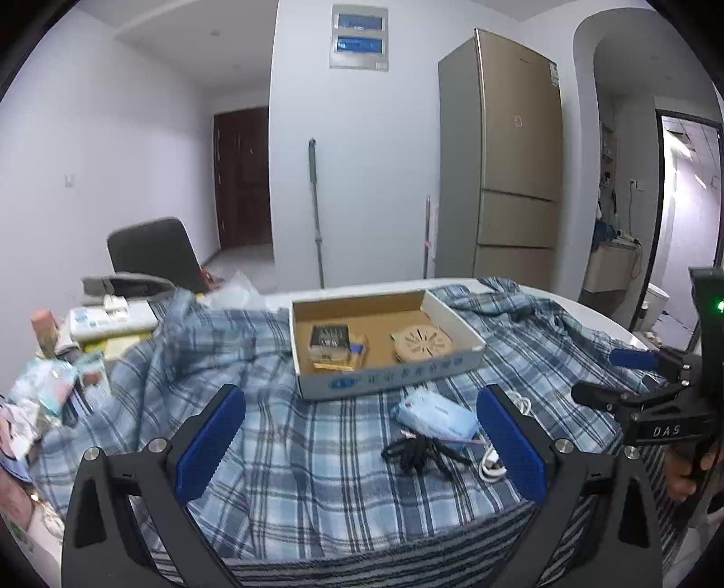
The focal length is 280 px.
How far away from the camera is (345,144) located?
130.6 cm

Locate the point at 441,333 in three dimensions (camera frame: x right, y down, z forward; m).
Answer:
(0.114, 0.040, 0.386)

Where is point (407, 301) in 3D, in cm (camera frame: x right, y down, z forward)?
(8.1, -0.7, 49.0)

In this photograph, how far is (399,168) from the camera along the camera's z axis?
140.6 centimetres

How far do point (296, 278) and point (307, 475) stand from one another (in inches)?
56.44

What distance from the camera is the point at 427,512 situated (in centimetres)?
17.6

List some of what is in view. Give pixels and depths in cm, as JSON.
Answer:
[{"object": "gray chair", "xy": [154, 251], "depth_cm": 76.7}, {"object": "tall tan fridge", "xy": [502, 154], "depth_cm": 96.7}, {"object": "open cardboard box", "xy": [385, 376], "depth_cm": 30.7}, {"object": "big blue checked cloth", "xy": [317, 434], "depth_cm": 25.9}, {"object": "soft light blue packet", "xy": [435, 414], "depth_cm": 24.8}, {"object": "round tan disc", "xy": [423, 343], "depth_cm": 37.1}]

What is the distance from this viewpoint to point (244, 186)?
11.595 ft

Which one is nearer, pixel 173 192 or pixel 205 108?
pixel 173 192

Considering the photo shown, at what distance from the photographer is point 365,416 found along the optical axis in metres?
0.284

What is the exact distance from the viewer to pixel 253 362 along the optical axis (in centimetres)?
34.4

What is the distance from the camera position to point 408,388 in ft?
1.060

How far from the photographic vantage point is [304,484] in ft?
0.632

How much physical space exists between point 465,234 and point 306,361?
1142 mm

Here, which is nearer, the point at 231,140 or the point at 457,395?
the point at 457,395

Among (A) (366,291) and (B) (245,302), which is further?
(A) (366,291)

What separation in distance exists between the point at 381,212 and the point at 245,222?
300.6 cm

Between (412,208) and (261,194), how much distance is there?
2939 mm
